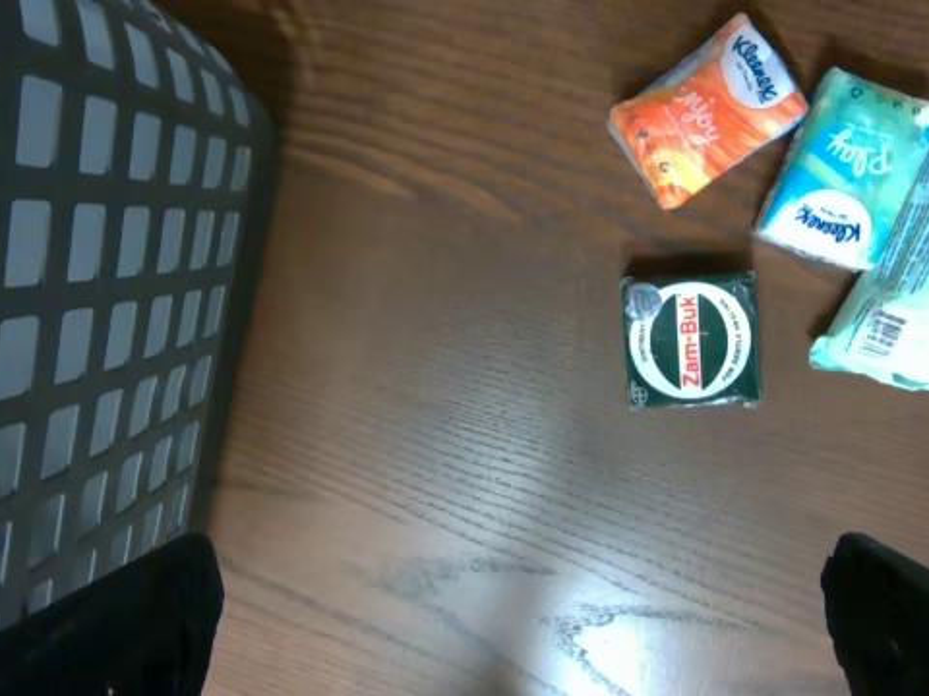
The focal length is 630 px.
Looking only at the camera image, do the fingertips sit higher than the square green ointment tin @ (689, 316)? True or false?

False.

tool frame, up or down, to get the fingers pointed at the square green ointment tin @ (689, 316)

To aim directly at the square green ointment tin @ (689, 316), the end effector must shift, in its own frame, down.

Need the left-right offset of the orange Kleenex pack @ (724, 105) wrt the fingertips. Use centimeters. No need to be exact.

Around 9 cm to the right.

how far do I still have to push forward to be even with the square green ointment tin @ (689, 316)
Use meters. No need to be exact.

0.20 m more.

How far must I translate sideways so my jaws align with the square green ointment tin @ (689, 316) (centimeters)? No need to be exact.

Roughly 8 cm to the right for the square green ointment tin @ (689, 316).

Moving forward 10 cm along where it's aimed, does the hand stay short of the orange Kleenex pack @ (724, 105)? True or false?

True.

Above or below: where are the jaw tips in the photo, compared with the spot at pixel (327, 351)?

The jaw tips appear below the spot at pixel (327, 351) in the photo.

